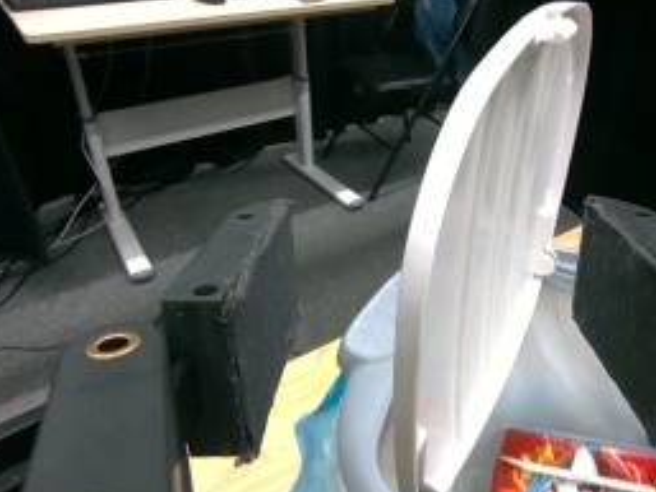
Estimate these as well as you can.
### camera to the spot at (458, 70) distance pls
Round it.
1.9 metres.

### Work out how far the spot at (294, 90) is from the camera's viewpoint. Round it.
2.1 metres.

### What distance separates the packet near (580, 490) from the camera? Round it.
0.3 metres.

### Depth check: is the spot at (3, 279) in front of the spot at (220, 409) from the camera's point of view? True or false?
False.

### How much deeper does the spot at (356, 159) sit in the image than the spot at (389, 230)? Round it.
0.5 metres.

